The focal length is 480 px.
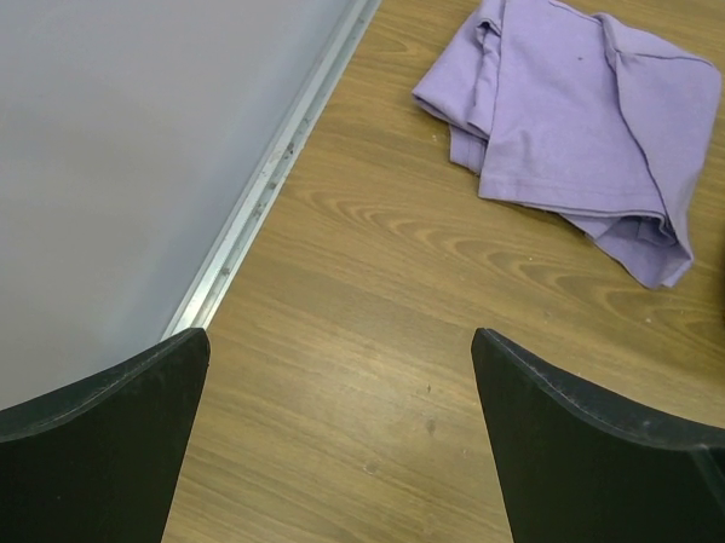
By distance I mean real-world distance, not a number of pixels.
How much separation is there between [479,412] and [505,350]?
0.209 metres

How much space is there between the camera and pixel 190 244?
0.376 meters

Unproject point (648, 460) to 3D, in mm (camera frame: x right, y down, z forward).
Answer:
(37, 25, 61)

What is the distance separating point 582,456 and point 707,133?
364 mm

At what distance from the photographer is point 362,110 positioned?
0.399 metres

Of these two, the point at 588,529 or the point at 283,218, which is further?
the point at 283,218

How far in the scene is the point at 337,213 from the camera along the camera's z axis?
36.8 cm

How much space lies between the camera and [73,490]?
0.079 meters

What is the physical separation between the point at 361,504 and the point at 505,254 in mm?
201

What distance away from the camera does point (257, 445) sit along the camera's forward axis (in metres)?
0.312

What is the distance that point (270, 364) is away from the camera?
330mm

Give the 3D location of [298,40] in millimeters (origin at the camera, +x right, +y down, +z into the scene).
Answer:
(-57, -206, 425)

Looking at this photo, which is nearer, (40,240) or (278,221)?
(40,240)

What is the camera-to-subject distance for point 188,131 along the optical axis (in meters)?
0.325

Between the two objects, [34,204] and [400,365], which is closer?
[34,204]

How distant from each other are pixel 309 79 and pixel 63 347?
299 millimetres

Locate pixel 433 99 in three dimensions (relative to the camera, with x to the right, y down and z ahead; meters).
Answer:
(0.055, -0.132, 0.367)

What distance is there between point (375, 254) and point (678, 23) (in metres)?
0.342

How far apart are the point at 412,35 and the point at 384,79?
53 millimetres

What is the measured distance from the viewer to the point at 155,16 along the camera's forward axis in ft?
0.858

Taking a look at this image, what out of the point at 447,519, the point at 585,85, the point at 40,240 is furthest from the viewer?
the point at 585,85

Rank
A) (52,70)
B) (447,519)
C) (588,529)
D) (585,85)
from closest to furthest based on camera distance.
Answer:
(588,529)
(52,70)
(447,519)
(585,85)

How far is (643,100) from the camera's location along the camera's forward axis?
34.6cm
